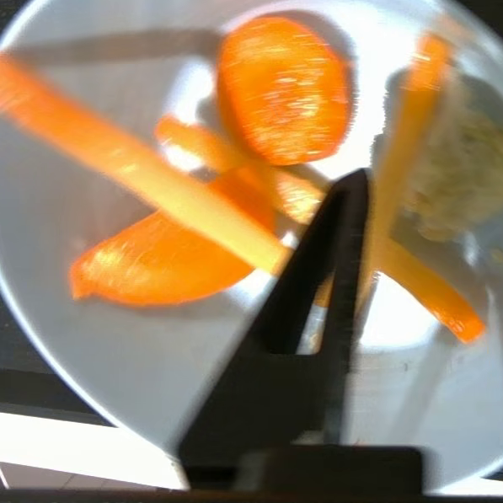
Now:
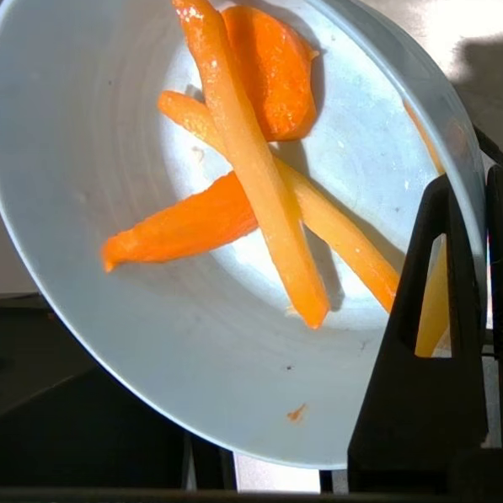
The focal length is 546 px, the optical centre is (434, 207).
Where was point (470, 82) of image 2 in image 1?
hidden
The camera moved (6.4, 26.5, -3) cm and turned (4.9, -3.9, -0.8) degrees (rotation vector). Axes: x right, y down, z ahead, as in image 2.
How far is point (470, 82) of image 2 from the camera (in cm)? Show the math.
Match in image 1: hidden, so can't triangulate
Depth by eye ≈ 106.6 cm
